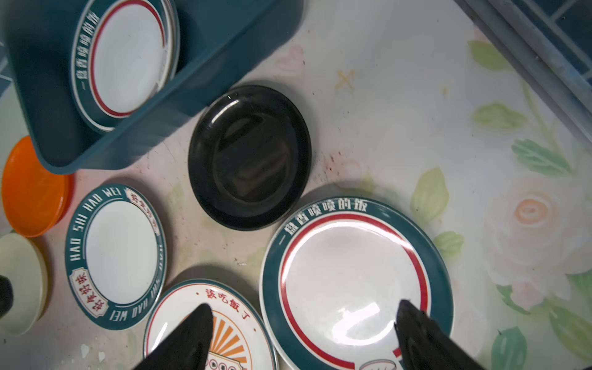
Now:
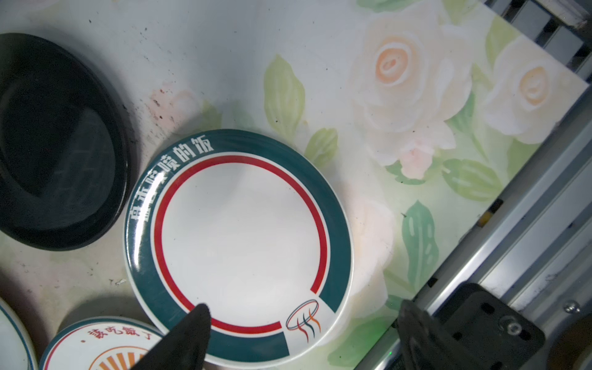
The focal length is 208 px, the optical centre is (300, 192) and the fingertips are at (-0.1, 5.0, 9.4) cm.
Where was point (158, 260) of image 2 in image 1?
[282, 264]
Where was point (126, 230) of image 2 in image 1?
[276, 235]
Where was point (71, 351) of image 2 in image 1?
[185, 296]
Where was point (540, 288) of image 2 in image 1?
out of view
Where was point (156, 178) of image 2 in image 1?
[315, 211]
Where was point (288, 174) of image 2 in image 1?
[414, 254]
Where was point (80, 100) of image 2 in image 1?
[282, 135]
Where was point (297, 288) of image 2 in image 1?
[380, 345]
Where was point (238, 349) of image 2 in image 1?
[311, 365]
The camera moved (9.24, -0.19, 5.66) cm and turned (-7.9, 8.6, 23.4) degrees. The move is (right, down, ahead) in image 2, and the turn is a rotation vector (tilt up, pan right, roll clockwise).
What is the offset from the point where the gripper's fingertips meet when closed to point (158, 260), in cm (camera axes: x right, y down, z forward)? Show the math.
Same point in image 1: (282, 264)
Lens distortion: small
With the camera's turn undone = (282, 264) rotated by (7.9, -8.6, -23.4) degrees = (276, 242)
Disparity in x = 276 - 158 = 118 px
Pixels from centre = 276 - 300 = -24 px
Depth = (focal length * move right - pixels from centre * move ahead) / disparity = (208 * 9.24 - (-24) * 5.66) / 118 = (1921.92 - (-135.84)) / 118 = 2057.76 / 118 = 17.4 cm
Right of the camera ≈ -11.9 cm
Down from the camera ≈ 5.3 cm
Offset = (right, down, depth) - fingertips = (-11.9, 5.3, 17.4) - (-0.1, 5.0, 9.4) = (-11.8, 0.3, 8.0) cm
Would the fingertips close on that exact spot? no
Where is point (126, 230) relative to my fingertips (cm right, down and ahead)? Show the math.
Same point in image 1: (276, 235)
Lens distortion: small
With the camera's turn undone = (276, 235) rotated by (7.9, -8.6, -23.4) degrees = (259, 219)
Disparity in x = 259 - 126 = 133 px
Pixels from centre = 259 - 300 = -41 px
Depth = (focal length * move right - pixels from centre * move ahead) / disparity = (208 * 9.24 - (-41) * 5.66) / 133 = (1921.92 - (-232.06)) / 133 = 2153.98 / 133 = 16.2 cm
Right of the camera ≈ -13.6 cm
Down from the camera ≈ 2.7 cm
Offset = (right, down, depth) - fingertips = (-13.6, 2.7, 16.2) - (-0.1, 5.0, 9.4) = (-13.5, -2.3, 6.8) cm
Would the fingertips close on that exact spot? no
